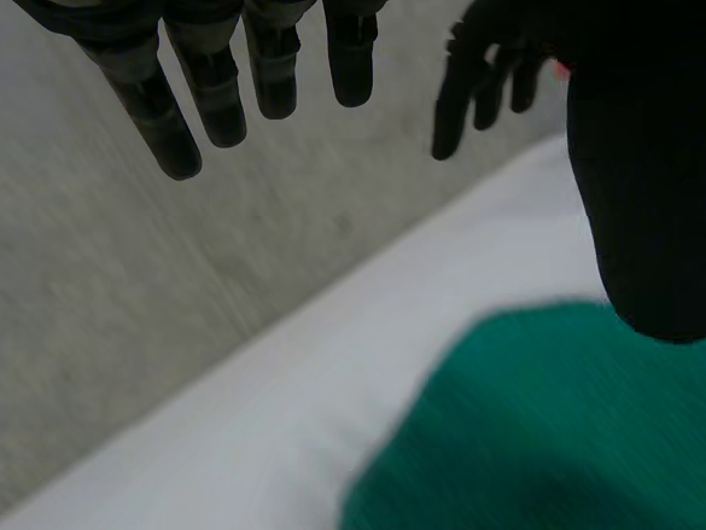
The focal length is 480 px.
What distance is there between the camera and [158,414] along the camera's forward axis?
59.7 cm

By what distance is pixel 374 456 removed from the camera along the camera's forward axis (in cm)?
29.0

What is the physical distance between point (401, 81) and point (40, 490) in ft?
2.489

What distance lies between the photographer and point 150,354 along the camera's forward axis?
0.619 meters

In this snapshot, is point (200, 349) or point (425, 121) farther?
point (425, 121)

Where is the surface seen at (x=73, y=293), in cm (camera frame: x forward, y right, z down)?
(58.2, -34.1, 3.6)

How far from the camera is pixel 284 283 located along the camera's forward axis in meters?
0.697

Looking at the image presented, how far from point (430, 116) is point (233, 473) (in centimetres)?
64.5

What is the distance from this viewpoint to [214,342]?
655mm

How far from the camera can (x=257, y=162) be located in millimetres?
679

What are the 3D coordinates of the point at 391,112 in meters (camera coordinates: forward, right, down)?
(0.772, 0.063, -0.246)

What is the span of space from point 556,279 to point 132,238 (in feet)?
1.656

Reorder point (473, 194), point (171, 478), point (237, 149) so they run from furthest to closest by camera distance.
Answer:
point (473, 194)
point (237, 149)
point (171, 478)

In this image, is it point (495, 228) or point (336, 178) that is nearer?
point (495, 228)

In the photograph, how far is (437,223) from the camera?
73.6 cm

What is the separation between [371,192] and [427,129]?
0.513ft

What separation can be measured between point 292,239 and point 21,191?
333 millimetres

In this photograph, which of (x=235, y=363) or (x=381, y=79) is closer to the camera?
(x=235, y=363)

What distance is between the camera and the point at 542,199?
0.573 meters

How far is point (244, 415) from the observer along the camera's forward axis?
1.470 feet

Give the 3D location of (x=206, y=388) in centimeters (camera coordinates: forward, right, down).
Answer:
(59.0, -18.2, 15.4)

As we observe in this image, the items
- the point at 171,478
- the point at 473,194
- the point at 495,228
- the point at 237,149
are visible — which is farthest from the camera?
the point at 473,194

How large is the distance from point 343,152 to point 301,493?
1.776ft
